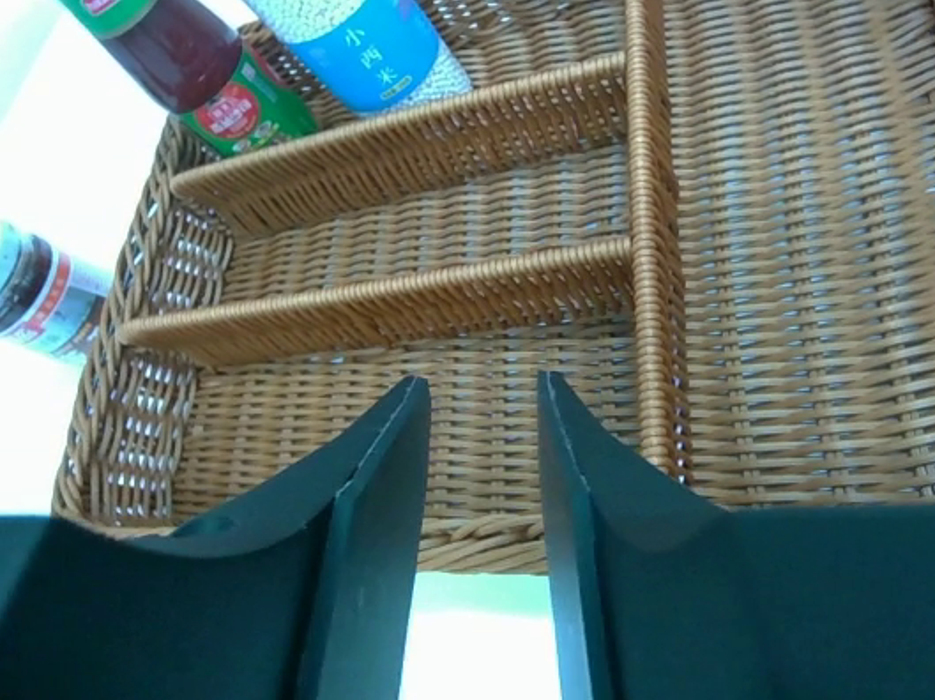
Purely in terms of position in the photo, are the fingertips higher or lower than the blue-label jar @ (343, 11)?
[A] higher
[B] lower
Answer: [B]
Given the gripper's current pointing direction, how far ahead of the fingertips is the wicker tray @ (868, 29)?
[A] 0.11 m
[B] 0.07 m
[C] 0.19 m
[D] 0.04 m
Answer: [C]
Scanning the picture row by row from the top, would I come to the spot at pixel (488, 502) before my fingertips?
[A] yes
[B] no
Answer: [B]
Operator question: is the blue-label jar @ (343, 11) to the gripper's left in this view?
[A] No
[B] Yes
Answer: [B]
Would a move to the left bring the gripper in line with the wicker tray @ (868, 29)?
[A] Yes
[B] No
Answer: [B]
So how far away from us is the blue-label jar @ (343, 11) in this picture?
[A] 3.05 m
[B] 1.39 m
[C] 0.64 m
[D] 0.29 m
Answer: [D]
